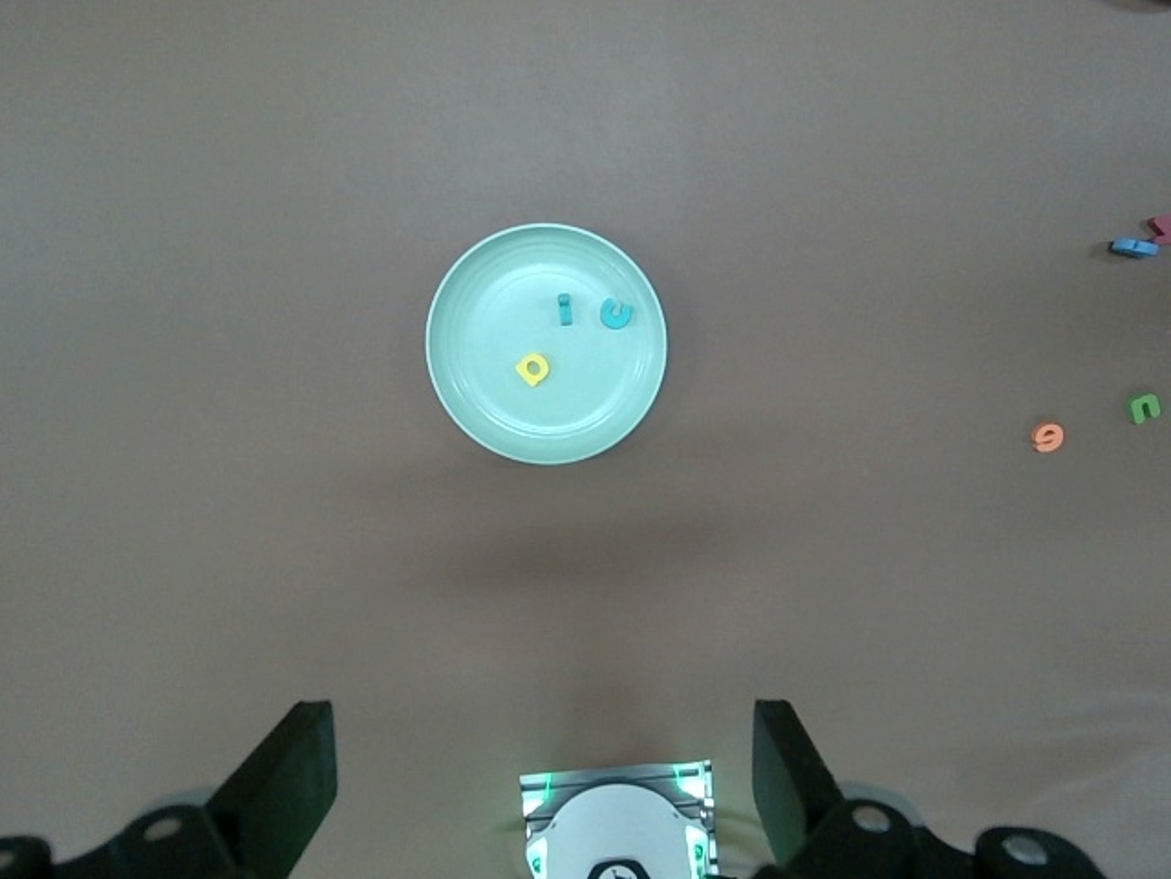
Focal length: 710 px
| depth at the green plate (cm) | 59.8 |
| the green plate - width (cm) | 19.7 |
